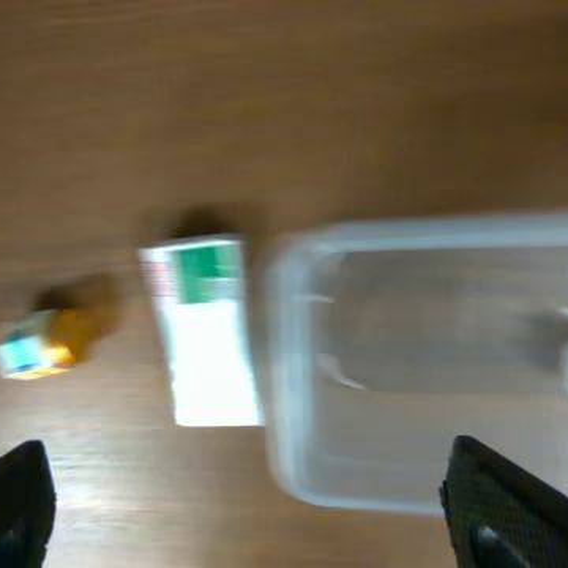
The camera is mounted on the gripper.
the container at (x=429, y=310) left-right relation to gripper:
Right
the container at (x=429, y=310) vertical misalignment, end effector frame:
Down: 7.9 centimetres
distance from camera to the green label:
30.1 centimetres
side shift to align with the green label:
Left: 2.8 centimetres
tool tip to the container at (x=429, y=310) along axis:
20.3 centimetres
